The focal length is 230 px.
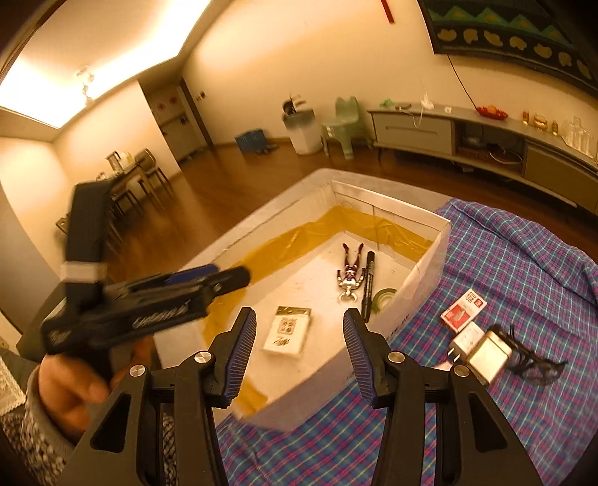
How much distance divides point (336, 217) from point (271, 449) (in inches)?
15.33

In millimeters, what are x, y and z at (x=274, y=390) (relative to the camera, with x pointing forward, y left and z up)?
(268, 33, -183)

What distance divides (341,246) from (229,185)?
2.162 metres

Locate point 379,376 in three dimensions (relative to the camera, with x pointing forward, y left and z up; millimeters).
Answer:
(68, -28, -43)

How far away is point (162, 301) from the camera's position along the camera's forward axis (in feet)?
0.347

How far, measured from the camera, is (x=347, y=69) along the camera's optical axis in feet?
4.836

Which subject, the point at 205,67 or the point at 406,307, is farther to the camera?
the point at 205,67

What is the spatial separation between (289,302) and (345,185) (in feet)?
0.697

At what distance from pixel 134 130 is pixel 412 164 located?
431.5 cm

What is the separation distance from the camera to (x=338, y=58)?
143.7 cm

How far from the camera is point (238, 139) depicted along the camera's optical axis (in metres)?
3.045

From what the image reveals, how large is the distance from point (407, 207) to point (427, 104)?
1.491m

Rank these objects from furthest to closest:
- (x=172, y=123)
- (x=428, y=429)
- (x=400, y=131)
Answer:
(x=172, y=123), (x=400, y=131), (x=428, y=429)

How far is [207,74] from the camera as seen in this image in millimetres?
2868

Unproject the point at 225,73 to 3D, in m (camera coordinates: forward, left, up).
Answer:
(2.572, 1.116, 2.742)

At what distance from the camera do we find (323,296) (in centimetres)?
36.1

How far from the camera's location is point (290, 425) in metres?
0.206

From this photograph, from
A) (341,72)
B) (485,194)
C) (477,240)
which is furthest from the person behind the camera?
(341,72)

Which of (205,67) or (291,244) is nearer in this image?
(291,244)

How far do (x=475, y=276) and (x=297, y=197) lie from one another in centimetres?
49.1

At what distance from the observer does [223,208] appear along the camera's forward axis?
1.918 meters

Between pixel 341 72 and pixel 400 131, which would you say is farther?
pixel 341 72

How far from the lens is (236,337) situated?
91 millimetres
